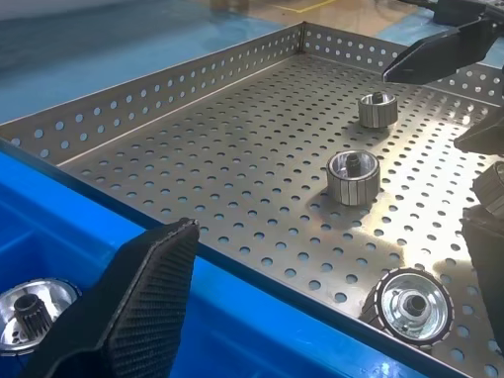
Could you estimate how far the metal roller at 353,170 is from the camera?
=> 26.2 cm, roughly.
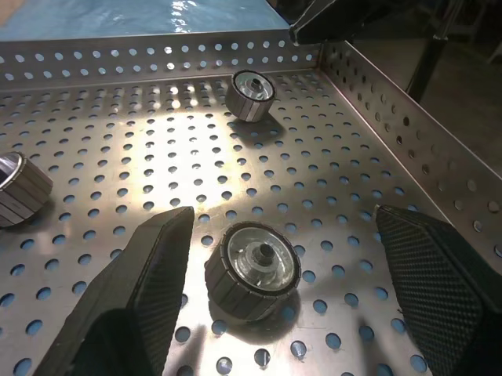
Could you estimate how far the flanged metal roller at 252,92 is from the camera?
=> 22.4 cm, roughly.
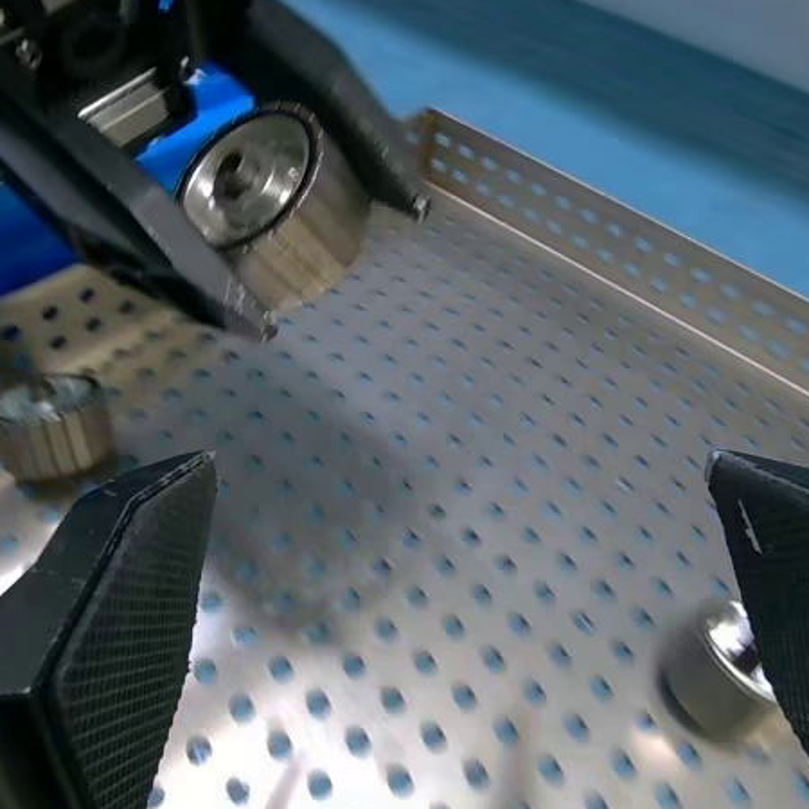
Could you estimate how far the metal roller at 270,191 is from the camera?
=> 13.6 cm, roughly.
